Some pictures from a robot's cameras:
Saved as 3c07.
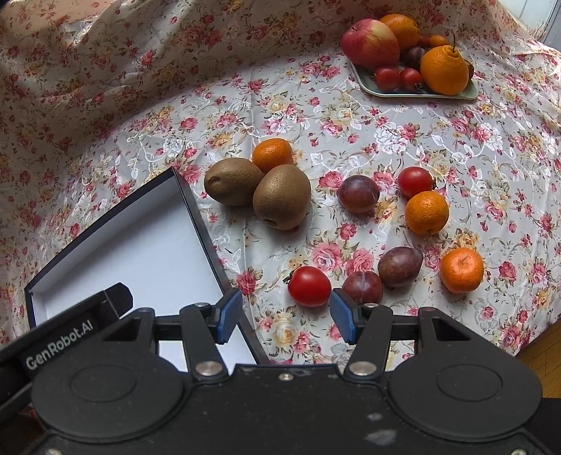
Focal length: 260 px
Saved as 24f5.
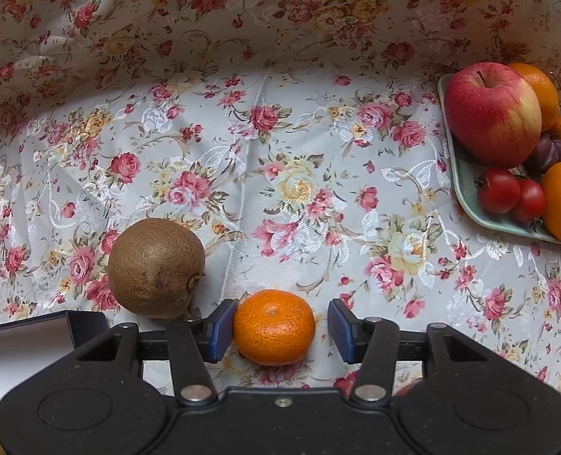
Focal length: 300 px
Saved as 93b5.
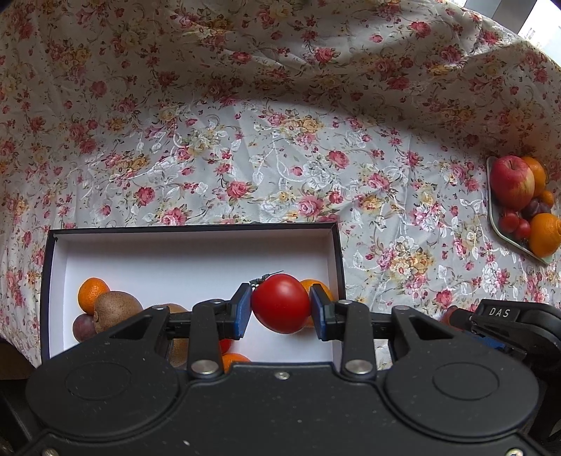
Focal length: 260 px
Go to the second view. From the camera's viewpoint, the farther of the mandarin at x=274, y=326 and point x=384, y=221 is point x=384, y=221.
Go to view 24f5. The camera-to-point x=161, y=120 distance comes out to 192 millimetres.
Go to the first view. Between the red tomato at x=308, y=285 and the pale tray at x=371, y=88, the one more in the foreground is the red tomato.
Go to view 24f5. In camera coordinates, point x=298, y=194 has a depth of 177 millimetres.
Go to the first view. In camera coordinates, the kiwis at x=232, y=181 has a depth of 218 millimetres.
